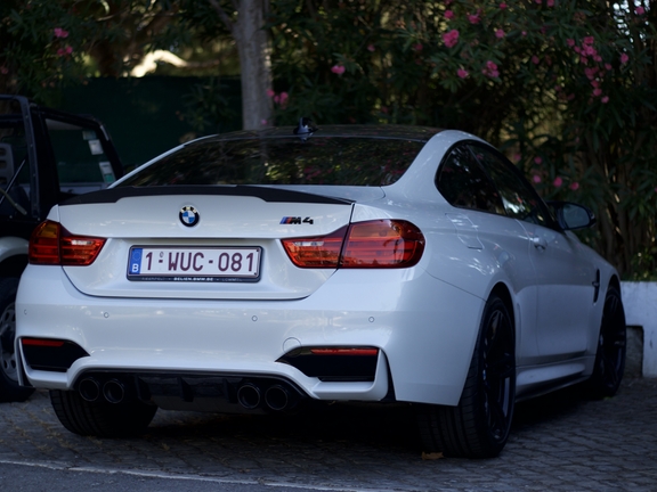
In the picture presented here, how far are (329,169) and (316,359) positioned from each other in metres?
1.25

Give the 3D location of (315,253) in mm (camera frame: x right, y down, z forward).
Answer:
(-50, 29, 7090)

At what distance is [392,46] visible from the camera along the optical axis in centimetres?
1519

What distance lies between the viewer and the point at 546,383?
31.5 feet

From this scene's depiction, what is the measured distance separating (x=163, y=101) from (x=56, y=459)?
10.9m

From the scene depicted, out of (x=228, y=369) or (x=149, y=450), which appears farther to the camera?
(x=149, y=450)

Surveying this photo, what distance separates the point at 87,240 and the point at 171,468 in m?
1.05

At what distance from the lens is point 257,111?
1479 cm

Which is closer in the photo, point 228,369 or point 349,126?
point 228,369

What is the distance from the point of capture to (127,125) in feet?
62.0

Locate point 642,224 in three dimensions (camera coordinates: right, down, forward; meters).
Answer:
(2.66, -0.18, 15.61)

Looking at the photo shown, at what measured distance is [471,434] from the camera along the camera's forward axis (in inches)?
309

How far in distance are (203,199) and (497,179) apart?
8.19ft

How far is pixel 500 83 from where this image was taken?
15.8 meters

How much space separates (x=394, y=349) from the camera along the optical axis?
702 centimetres

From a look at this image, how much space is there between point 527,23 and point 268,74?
2.58 meters

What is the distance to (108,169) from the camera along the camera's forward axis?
44.6 ft

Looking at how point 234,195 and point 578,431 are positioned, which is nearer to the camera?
point 234,195

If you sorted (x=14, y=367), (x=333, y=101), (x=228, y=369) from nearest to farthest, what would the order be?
(x=228, y=369)
(x=14, y=367)
(x=333, y=101)

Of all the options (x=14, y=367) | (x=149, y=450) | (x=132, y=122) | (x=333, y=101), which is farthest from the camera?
(x=132, y=122)

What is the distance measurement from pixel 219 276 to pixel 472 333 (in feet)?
3.71

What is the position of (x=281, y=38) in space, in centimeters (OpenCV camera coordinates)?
(-40, -174, 1542)

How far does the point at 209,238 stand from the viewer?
7303 millimetres
